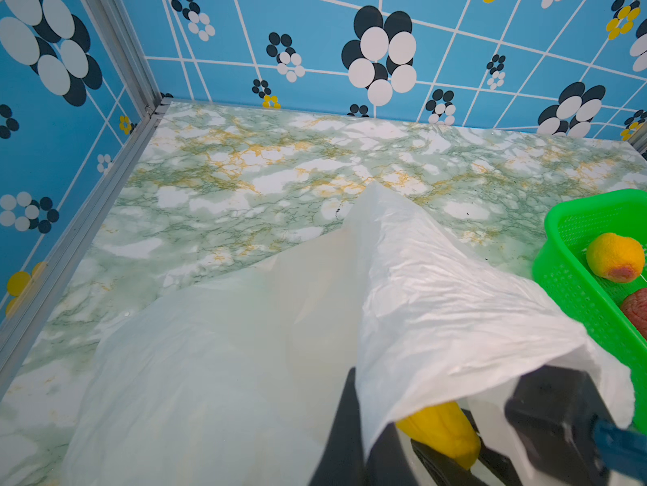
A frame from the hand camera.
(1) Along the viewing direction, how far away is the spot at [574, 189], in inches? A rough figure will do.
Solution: around 19 in
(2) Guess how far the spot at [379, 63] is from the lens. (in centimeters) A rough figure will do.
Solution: around 52 cm
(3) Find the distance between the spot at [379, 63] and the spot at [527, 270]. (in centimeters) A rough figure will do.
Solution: around 45 cm
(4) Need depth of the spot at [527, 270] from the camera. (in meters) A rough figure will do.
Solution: around 0.38 m
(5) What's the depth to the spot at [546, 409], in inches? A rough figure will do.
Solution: around 4 in
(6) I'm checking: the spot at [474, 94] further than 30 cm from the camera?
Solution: yes
